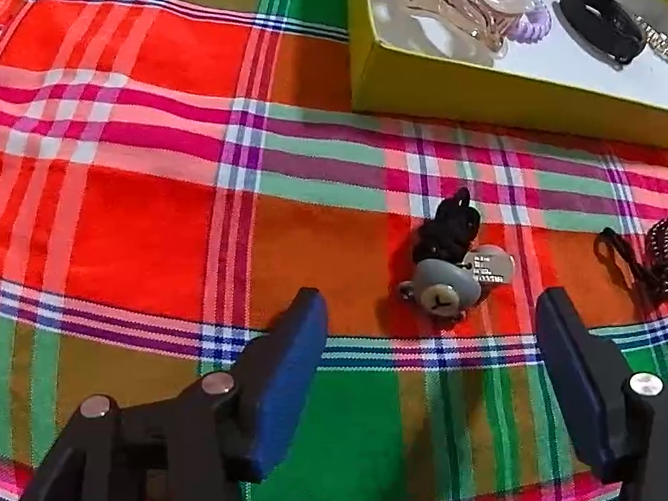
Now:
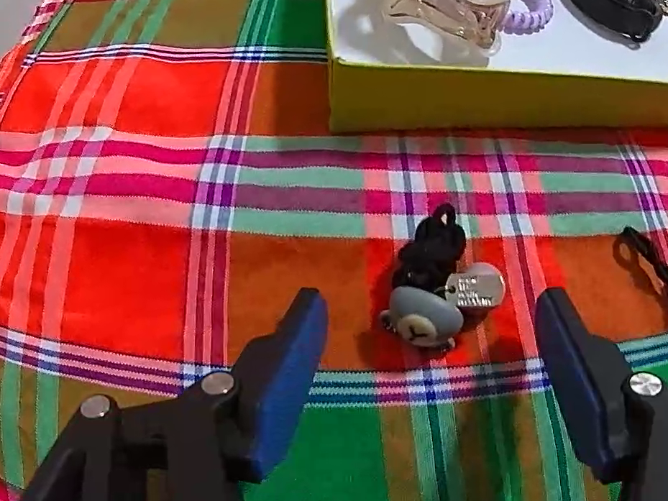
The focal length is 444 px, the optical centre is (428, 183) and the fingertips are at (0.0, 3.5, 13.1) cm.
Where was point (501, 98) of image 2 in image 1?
[507, 99]
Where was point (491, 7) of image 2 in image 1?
[507, 15]
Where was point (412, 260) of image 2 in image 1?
[433, 236]
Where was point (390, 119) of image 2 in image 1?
[408, 105]
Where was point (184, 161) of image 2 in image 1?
[206, 119]
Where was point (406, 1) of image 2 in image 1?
out of view
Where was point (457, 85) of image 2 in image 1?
[478, 82]
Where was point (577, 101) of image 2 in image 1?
[574, 111]
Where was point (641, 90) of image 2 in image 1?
[623, 107]
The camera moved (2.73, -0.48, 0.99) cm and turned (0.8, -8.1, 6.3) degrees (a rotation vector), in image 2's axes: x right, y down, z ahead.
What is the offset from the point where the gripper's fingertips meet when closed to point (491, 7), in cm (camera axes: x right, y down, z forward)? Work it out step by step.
Match in image 1: (507, 15)
Lens distortion: small
With the camera's turn undone = (507, 15) rotated by (-0.8, 8.1, -6.3) degrees = (554, 5)
Disparity in x = 554 - 491 = 63 px
Pixels from centre = 554 - 428 = 126 px
Depth = (focal length × move right - pixels from centre × move ahead) / disparity = (444 × 2.73 - 126 × 0.99) / 63 = (1212.12 - 124.74) / 63 = 1087.38 / 63 = 17.3 cm
Right of the camera ≈ 2.6 cm
Down from the camera ≈ -7.3 cm
Offset = (right, down, depth) - fingertips = (2.6, -7.3, 17.3) - (0.0, 3.5, 13.1) = (2.6, -10.8, 4.2) cm
Is that point where the fingertips would close? no
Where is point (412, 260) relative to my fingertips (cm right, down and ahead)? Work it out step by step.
Match in image 1: (433, 236)
Lens distortion: small
With the camera's turn undone = (433, 236) rotated by (-0.8, 8.1, -6.3) degrees = (502, 239)
Disparity in x = 502 - 412 = 90 px
Pixels from centre = 502 - 428 = 74 px
Depth = (focal length × move right - pixels from centre × move ahead) / disparity = (444 × 2.73 - 74 × 0.99) / 90 = (1212.12 - 73.26) / 90 = 1138.86 / 90 = 12.7 cm
Right of the camera = (x - centre x) × depth / focal length = (412 - 428) × 12.7 / 444 = -0.5 cm
Down from the camera = (y - centre y) × depth / focal length = (260 - 183) × 12.7 / 444 = 2.2 cm
Offset = (right, down, depth) - fingertips = (-0.5, 2.2, 12.7) - (0.0, 3.5, 13.1) = (-0.5, -1.3, -0.4) cm
Is that point where the fingertips would close? maybe
